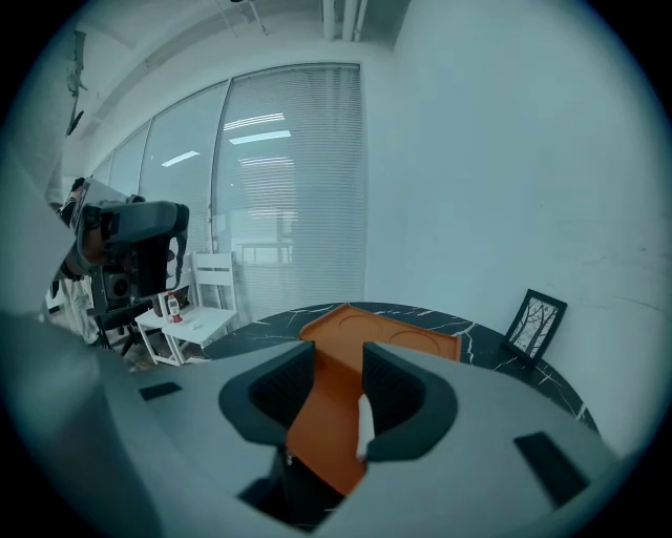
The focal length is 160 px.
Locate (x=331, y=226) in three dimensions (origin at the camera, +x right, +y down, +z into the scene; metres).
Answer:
(-0.039, -0.254, 1.010)

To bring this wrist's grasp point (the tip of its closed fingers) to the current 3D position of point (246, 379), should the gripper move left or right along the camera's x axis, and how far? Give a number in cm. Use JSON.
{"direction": "left", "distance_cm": 3.3}

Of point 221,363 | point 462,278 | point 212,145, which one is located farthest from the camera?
point 212,145

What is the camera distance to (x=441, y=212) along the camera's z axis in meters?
0.636

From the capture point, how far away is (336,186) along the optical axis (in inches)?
37.64

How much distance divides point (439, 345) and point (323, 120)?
1309mm

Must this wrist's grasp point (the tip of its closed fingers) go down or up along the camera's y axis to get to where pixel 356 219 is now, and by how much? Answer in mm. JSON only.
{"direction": "up", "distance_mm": 355}

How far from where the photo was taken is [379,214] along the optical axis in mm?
986

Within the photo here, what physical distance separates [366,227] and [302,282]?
1.874ft

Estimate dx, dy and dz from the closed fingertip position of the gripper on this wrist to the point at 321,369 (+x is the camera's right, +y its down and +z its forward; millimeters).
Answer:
(-20, 131, 144)

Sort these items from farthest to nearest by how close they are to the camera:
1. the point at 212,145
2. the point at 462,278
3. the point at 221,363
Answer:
1. the point at 212,145
2. the point at 462,278
3. the point at 221,363

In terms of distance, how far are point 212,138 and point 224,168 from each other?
32.3cm

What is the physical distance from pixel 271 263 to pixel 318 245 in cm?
35.7

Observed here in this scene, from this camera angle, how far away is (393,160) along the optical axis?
0.907m

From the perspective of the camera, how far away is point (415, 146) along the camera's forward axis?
2.536 ft

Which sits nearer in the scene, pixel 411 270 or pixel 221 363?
pixel 221 363

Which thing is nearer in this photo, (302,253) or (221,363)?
(221,363)

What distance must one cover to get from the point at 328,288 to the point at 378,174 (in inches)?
32.92

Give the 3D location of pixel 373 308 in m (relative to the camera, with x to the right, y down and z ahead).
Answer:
(0.124, 0.148, 0.530)

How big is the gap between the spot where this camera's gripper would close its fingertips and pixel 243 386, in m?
0.064

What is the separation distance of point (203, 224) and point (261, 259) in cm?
56.7

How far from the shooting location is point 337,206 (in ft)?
3.228

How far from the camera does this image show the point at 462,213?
19.85 inches

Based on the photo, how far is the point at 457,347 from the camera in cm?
19.6

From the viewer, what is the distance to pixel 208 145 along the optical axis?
0.847 meters

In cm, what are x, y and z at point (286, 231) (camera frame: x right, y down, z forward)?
(-34.0, -22.6, 101.4)

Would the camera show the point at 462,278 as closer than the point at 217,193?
Yes
